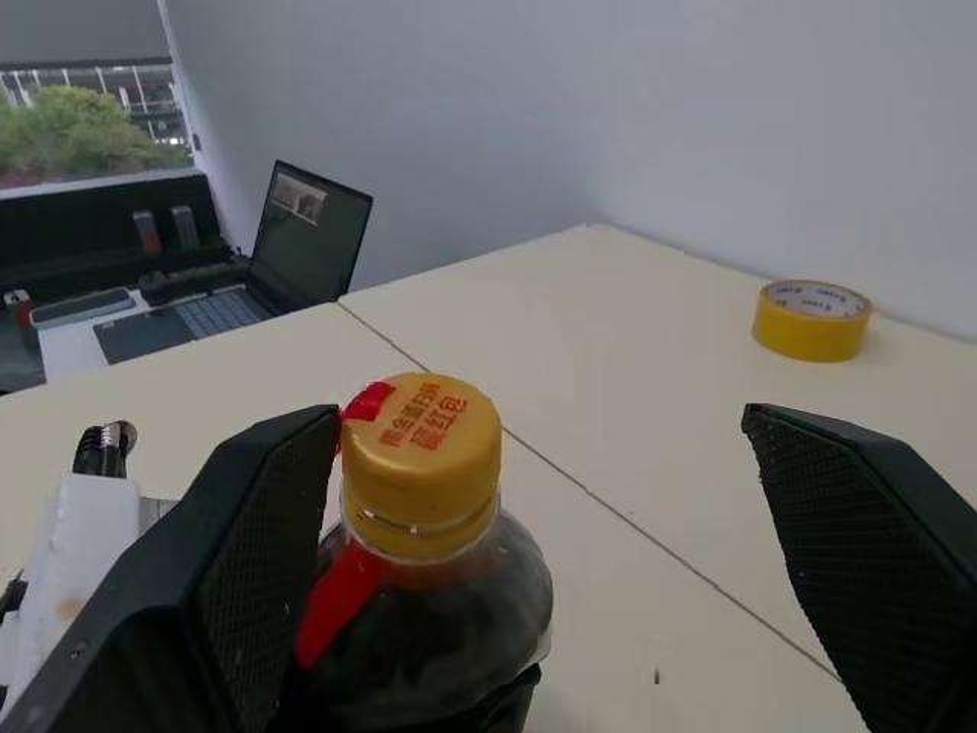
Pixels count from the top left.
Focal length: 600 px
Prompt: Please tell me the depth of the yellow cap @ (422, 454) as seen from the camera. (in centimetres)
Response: Approximately 9.4 centimetres.

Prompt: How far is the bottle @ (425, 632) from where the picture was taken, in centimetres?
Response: Approximately 10.6 centimetres.

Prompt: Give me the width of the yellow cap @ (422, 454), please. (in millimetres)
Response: Approximately 26 millimetres.

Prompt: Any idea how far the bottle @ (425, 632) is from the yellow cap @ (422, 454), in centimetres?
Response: Approximately 3.5 centimetres.

